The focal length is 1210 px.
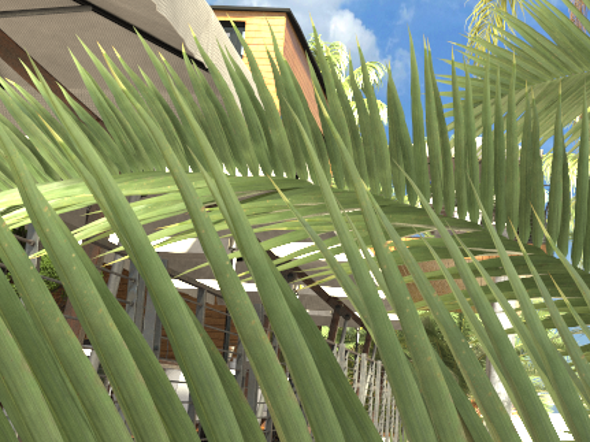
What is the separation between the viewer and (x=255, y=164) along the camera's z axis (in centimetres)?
171

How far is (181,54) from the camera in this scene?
5030mm

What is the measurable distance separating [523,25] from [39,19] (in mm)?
2681

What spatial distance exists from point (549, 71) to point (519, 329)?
2.09 meters

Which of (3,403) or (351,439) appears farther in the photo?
(351,439)

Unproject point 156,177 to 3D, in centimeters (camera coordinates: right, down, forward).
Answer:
(-19, -6, 168)

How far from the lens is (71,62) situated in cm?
521

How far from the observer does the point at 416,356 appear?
0.68m

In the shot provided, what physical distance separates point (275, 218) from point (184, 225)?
120 mm

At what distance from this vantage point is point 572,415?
730 mm

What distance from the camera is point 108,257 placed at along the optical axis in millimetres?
11081

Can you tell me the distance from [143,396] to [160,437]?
0.02 m

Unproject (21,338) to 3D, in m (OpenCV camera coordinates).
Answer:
(-0.14, 0.06, 0.64)

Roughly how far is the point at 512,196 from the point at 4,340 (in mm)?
1057

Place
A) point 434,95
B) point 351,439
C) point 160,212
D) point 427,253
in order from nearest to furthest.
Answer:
point 351,439 < point 427,253 < point 160,212 < point 434,95

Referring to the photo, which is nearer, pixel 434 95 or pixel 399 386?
pixel 399 386

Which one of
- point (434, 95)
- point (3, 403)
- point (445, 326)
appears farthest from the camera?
point (434, 95)

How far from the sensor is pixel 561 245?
1.54 meters

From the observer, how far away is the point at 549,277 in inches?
56.7

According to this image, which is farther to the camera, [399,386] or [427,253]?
[427,253]

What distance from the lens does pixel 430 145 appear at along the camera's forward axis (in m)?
1.64

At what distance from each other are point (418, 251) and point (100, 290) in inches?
31.7

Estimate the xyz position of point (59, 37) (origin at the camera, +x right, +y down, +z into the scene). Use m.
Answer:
(-0.97, -0.76, 5.06)
